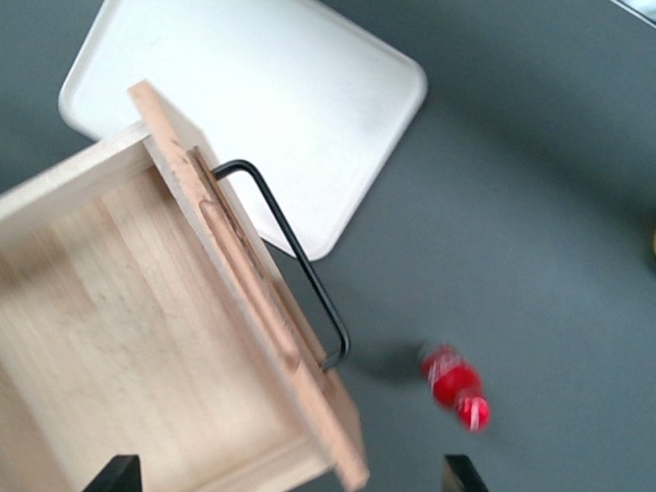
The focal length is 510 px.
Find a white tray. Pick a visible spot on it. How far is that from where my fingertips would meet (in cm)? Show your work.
Where the fingertips would meet: pixel (286, 464), depth ~ 15.5 cm
White tray: pixel (295, 93), depth ~ 61.1 cm
Ahead = object depth - fingertip depth = 61.1 - 15.5 = 45.6 cm
Right of the fingertips ~ -1.8 cm
Down from the fingertips ~ -28.9 cm
Straight-line distance = sqrt(ahead**2 + right**2 + down**2) = sqrt(45.6**2 + (-1.8)**2 + (-28.9)**2) = 54.0 cm
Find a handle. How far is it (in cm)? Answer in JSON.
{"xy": [237, 165], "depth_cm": 36.5}
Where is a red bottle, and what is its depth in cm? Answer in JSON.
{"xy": [454, 381], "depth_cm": 51.7}
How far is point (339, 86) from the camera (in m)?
0.609
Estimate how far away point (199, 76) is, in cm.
61.4
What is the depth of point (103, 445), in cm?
38.3
